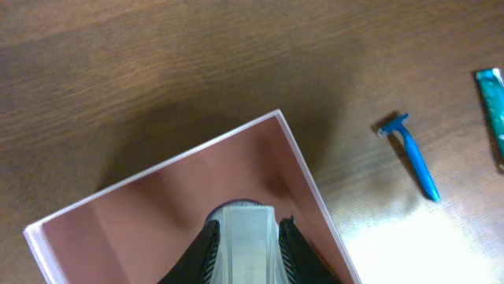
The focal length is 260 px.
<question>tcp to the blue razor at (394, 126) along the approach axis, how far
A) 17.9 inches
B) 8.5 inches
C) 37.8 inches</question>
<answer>B</answer>
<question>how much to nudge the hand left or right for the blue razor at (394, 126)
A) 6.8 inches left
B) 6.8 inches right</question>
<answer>B</answer>
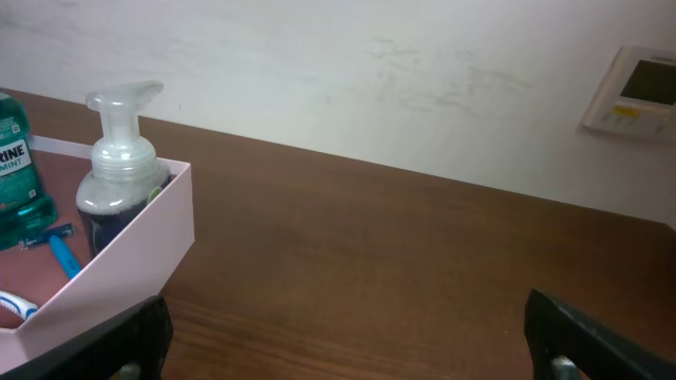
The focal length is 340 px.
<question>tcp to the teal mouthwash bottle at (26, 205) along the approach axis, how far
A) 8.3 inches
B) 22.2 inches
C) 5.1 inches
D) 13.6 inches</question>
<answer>A</answer>
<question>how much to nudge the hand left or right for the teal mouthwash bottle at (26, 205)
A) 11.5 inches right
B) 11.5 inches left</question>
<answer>B</answer>
